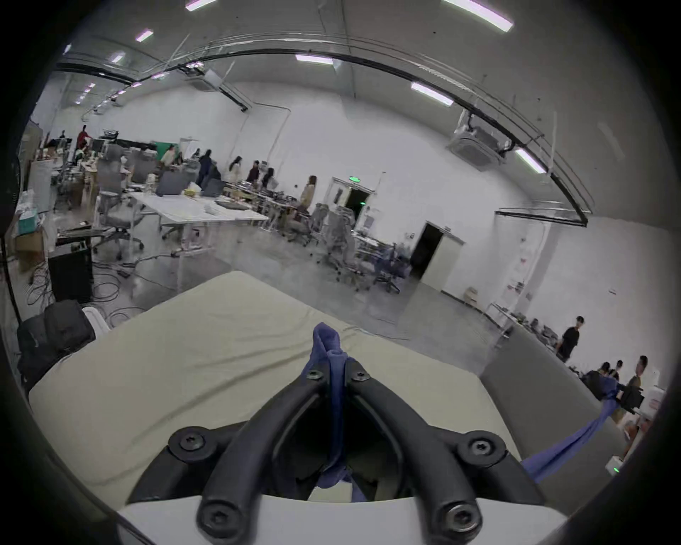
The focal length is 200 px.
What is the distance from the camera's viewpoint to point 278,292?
1263 mm

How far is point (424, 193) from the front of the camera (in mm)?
6051

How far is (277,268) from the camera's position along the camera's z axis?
2.981m

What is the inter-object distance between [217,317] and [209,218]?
0.806 m

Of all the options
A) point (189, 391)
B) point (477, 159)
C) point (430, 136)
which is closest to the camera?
point (189, 391)

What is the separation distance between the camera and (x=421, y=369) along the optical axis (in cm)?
108.3

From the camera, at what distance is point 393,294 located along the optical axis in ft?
13.627

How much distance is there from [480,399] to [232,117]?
10437mm

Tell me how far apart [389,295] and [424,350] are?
1.649 m

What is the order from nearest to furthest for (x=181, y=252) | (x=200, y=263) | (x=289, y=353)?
(x=289, y=353) < (x=181, y=252) < (x=200, y=263)

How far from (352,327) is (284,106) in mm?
8393

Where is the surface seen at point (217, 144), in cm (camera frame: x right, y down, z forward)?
(-520.4, -545.3, 635.5)

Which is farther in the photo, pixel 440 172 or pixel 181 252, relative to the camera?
pixel 440 172

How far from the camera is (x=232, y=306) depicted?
91.9 centimetres

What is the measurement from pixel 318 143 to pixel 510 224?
24.996 feet

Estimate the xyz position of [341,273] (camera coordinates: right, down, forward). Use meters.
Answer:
(0.019, -0.003, 3.898)

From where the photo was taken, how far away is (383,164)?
19.689 ft

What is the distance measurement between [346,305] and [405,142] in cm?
604.6

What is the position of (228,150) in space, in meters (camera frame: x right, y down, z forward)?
(-4.543, -5.013, 6.400)

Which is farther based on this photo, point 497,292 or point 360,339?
point 497,292

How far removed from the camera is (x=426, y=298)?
5051mm

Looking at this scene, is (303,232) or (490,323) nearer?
(303,232)

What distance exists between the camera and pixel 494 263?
6099mm
